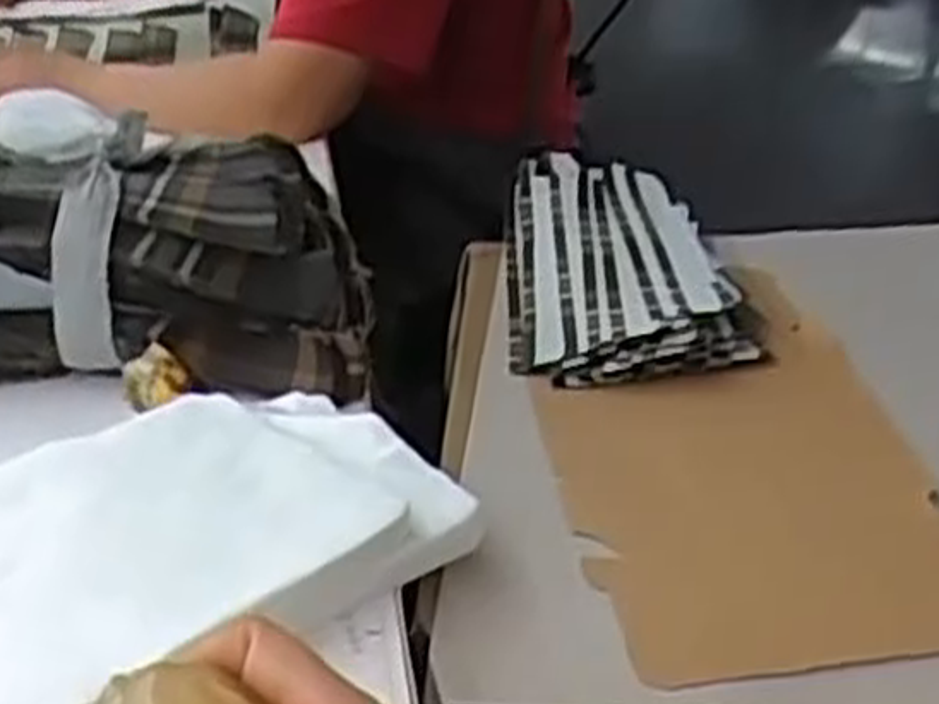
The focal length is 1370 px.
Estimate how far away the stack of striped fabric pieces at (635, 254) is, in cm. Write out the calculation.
Edge pixels: (508, 351), (766, 351)
Real size ≈ 17.7 cm
Size in pixels = 766 - 508 = 258 px
Distance = focal length × real size / size in pixels = 1370 × 17.7 / 258 = 94.0 cm
